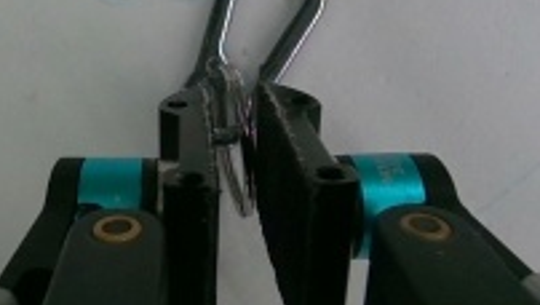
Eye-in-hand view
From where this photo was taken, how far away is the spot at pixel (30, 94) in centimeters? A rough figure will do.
12 cm
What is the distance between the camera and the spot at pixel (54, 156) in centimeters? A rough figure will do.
12 cm
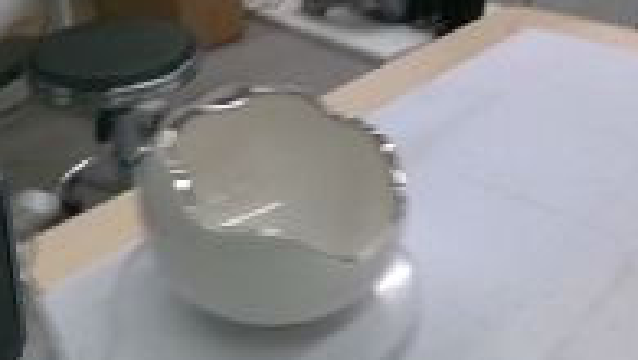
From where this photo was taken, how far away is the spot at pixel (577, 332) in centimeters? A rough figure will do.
39 cm
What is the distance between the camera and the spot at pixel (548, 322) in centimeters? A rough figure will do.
39 cm
